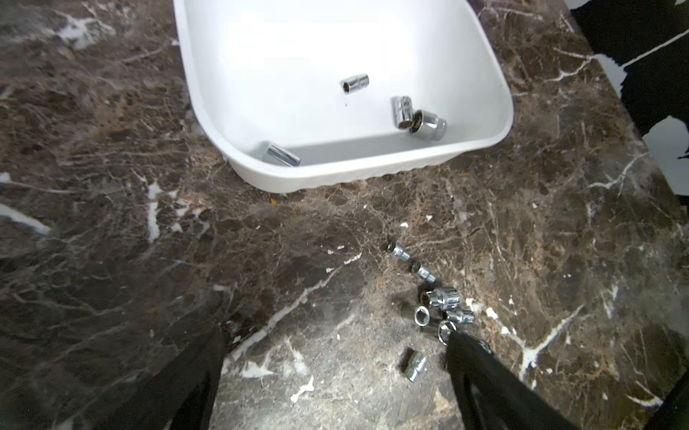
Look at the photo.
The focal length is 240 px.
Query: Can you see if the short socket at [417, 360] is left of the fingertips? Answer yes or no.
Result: no
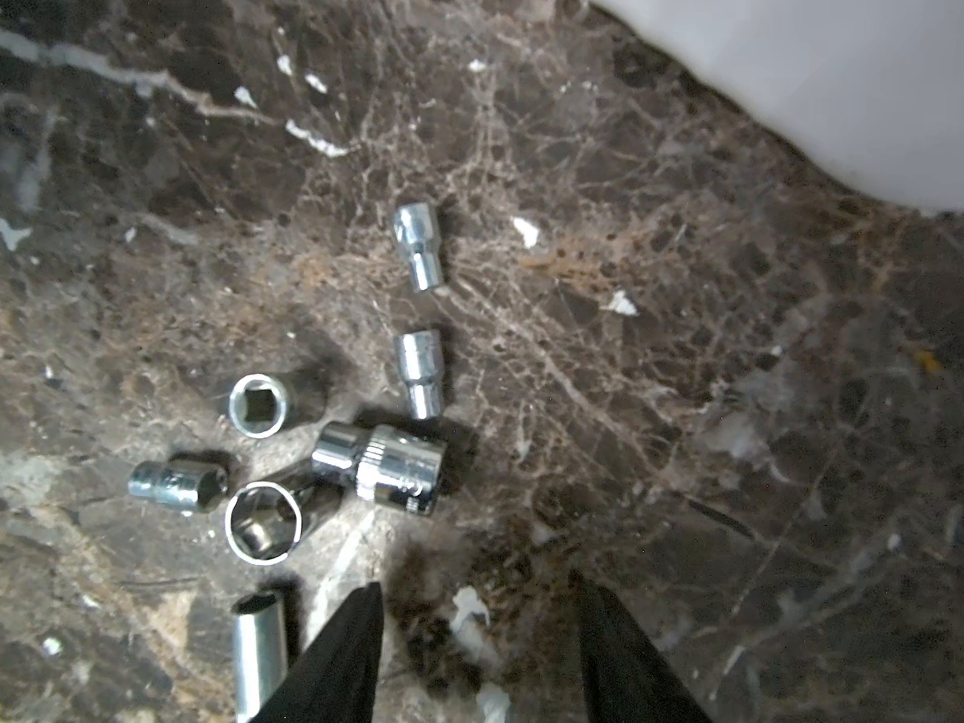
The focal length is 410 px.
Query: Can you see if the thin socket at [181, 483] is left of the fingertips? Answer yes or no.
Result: yes
